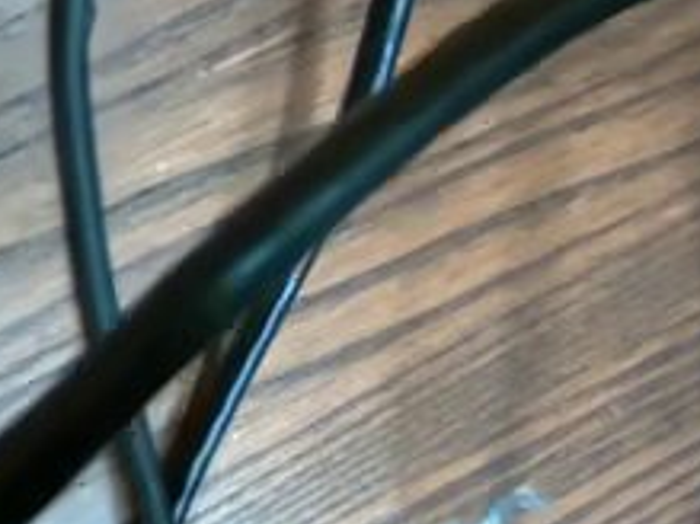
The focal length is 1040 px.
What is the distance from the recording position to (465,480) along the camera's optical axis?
0.167 meters

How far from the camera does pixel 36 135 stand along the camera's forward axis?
120 mm

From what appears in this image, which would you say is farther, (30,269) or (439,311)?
(439,311)

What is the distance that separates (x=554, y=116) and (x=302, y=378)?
0.054 metres

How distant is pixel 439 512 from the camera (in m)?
0.166

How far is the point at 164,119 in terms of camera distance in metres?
0.128

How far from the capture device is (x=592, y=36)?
6.36 inches

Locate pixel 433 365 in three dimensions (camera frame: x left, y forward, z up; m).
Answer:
(-0.011, 0.159, -0.015)

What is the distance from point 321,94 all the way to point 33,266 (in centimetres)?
4.5

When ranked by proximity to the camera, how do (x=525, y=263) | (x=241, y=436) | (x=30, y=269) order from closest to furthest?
1. (x=30, y=269)
2. (x=241, y=436)
3. (x=525, y=263)

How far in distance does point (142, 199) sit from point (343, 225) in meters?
0.030

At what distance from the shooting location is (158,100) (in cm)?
12.7

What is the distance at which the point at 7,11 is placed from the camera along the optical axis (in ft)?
0.377

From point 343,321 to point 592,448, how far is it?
54mm

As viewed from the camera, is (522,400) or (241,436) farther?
(522,400)

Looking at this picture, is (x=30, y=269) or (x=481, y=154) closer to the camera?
(x=30, y=269)

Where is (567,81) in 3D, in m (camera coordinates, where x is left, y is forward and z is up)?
(-0.031, 0.161, 0.026)

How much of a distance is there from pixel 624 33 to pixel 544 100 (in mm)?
17

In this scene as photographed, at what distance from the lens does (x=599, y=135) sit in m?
0.166

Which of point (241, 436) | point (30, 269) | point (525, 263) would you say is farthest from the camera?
point (525, 263)

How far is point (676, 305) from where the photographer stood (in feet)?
0.598

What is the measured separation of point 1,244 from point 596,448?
10.5 cm

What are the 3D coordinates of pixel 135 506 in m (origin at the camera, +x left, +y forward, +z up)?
(0.029, 0.136, -0.033)
